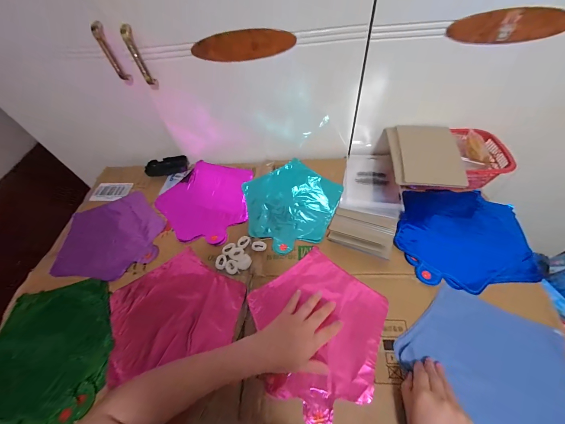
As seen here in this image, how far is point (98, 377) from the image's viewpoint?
0.40 metres

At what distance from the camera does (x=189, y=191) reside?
2.047ft

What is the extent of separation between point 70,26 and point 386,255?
0.90 meters

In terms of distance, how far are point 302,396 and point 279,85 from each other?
618mm

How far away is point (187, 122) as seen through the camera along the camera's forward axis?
1.994ft

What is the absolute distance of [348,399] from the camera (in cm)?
36.8

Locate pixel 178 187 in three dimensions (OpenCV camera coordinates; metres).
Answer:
(-0.268, -0.063, 0.636)

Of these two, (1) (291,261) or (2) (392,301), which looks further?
(1) (291,261)

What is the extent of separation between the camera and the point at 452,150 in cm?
52.9

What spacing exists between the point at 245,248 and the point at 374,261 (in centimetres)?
26.0

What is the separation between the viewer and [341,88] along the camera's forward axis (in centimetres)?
55.5

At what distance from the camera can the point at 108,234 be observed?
0.58 metres

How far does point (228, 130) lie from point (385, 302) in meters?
0.54

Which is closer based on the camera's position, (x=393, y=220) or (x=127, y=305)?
(x=127, y=305)

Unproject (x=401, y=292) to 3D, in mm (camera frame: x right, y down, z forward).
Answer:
(212, 143, 440)

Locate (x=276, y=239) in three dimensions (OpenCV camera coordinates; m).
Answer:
(-0.013, 0.057, 0.519)

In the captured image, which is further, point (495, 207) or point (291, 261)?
point (495, 207)

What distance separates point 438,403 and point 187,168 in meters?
0.69

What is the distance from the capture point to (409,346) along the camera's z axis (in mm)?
394

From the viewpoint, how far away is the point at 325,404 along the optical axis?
368 millimetres

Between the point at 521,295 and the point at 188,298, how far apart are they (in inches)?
23.54
